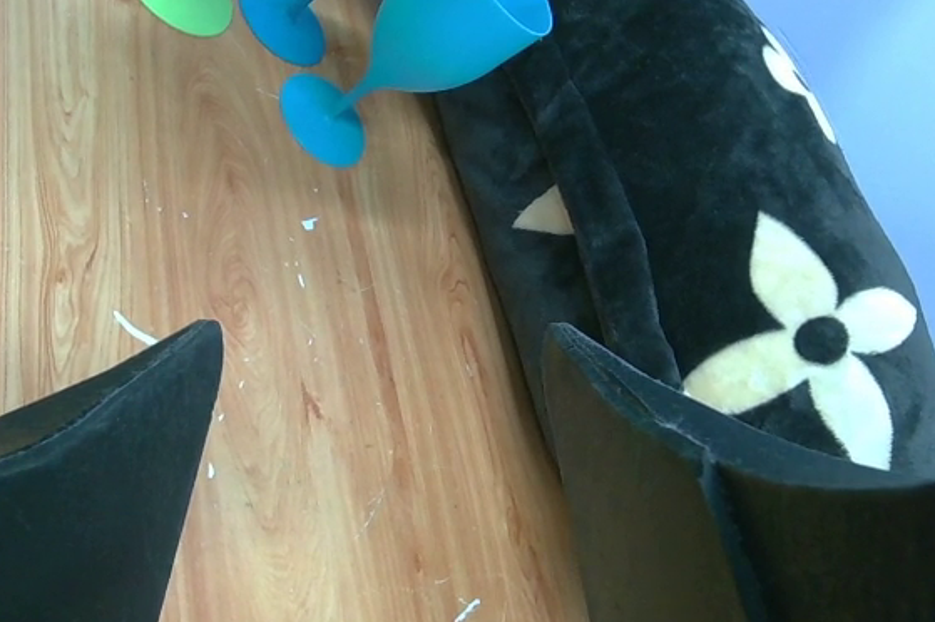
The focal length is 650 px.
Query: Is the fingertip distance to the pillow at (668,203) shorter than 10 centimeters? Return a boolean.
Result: False
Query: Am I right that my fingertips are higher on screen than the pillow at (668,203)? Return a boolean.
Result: False
